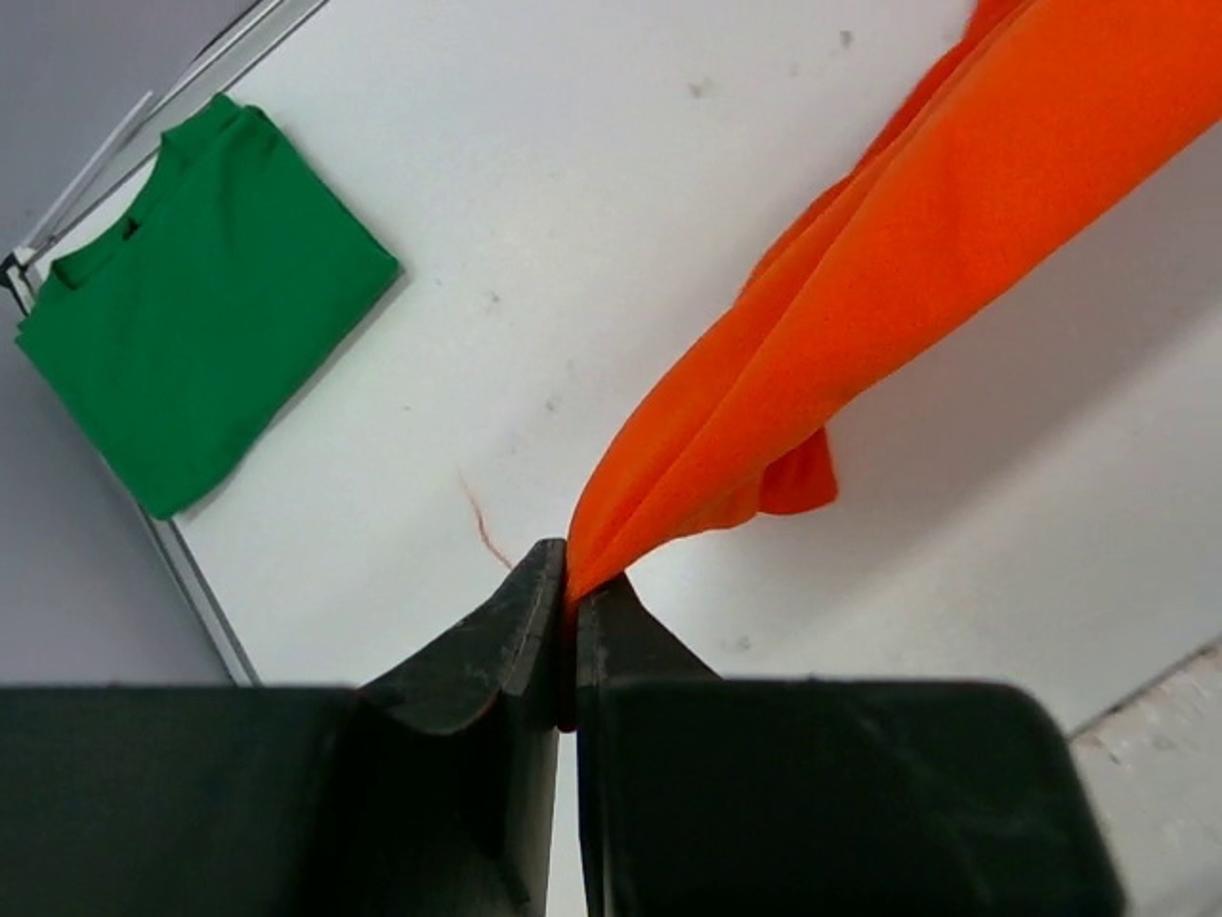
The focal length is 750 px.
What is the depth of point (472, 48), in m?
0.532
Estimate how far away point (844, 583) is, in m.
0.433
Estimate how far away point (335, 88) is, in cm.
55.7
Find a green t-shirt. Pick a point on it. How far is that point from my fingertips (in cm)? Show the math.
Where the fingertips would meet: pixel (575, 555), depth ≈ 14.9 cm
Green t-shirt: pixel (176, 329), depth ≈ 53.4 cm
Ahead = object depth − fingertip depth = 53.4 − 14.9 = 38.5 cm
Right of the fingertips ≈ -30.2 cm
Down from the fingertips ≈ -11.8 cm
Straight-line distance = √(ahead² + right² + down²) = √(38.5² + (-30.2)² + (-11.8)²) = 50.3 cm
